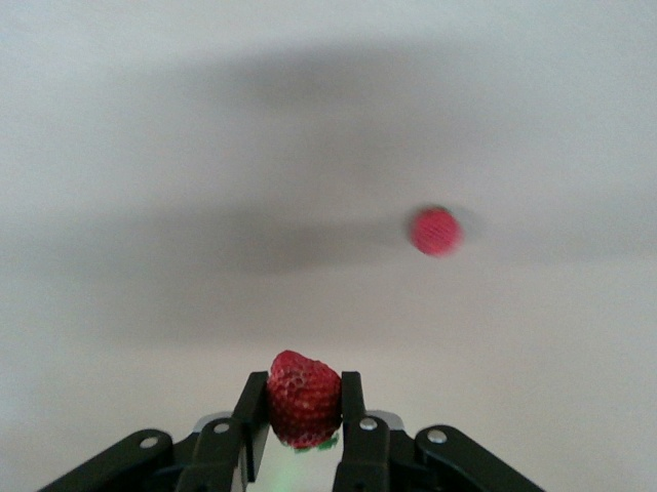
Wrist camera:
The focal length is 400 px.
true width of the strawberry	2.6 cm
camera range to the strawberry	13.6 cm
